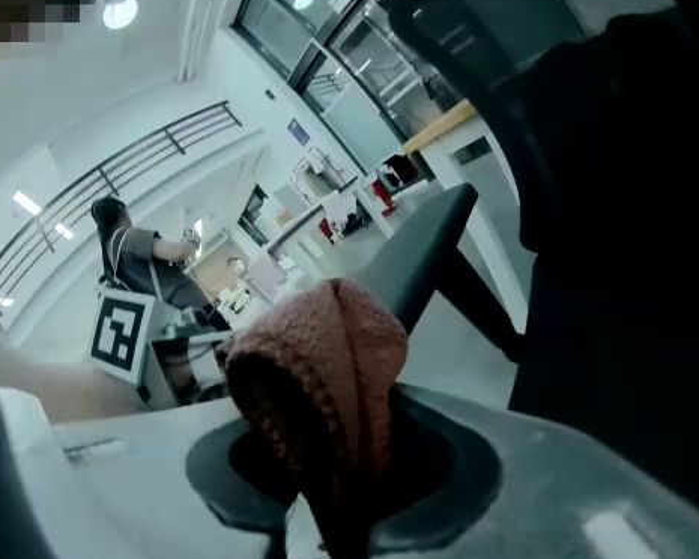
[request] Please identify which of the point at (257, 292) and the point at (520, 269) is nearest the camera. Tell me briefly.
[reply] That would be the point at (520, 269).
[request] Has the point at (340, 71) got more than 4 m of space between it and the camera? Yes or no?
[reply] No.
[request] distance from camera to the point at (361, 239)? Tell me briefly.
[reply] The depth is 2.98 m.
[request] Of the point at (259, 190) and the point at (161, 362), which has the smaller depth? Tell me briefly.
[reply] It's the point at (161, 362).
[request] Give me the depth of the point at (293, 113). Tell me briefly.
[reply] Maybe 2.88 m.
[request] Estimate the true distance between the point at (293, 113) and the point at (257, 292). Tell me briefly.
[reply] Looks like 2.75 m.
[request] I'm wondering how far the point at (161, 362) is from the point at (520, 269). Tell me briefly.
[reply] Around 1.17 m.
